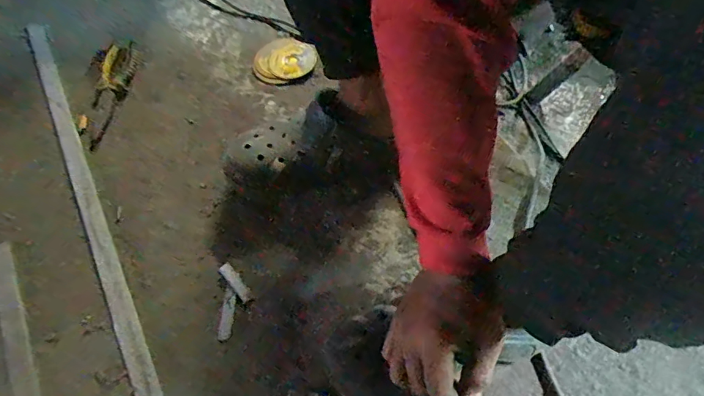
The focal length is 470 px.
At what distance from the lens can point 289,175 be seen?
530 millimetres

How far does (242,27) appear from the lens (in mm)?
736

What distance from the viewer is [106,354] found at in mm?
495

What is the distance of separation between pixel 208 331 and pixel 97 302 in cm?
13.3

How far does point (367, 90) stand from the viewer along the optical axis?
1.704 ft

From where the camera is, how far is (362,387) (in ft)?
1.478

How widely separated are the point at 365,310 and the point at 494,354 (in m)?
0.161

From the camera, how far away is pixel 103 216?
1.857 feet

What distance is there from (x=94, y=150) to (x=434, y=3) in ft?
1.660

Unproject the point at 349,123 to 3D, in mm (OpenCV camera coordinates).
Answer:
(-2, -83, 527)

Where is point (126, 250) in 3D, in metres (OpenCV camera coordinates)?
(-0.261, 0.061, 0.546)

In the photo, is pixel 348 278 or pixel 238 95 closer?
pixel 348 278

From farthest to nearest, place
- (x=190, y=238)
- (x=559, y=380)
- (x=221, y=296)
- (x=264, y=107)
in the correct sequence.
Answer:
(x=264, y=107)
(x=190, y=238)
(x=221, y=296)
(x=559, y=380)

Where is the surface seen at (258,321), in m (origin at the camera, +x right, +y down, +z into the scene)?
(-0.100, 0.132, 0.502)

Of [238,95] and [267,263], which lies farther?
[238,95]

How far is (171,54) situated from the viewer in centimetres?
70.3

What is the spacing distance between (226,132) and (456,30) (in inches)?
15.46

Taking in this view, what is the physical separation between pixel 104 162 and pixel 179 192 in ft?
0.389

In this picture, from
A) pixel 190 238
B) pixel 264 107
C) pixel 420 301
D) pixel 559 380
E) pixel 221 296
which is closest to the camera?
pixel 420 301

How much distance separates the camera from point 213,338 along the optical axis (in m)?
0.495

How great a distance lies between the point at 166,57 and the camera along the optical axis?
2.289 ft

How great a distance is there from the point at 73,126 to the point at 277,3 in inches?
14.18

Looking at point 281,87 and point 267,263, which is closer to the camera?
point 267,263
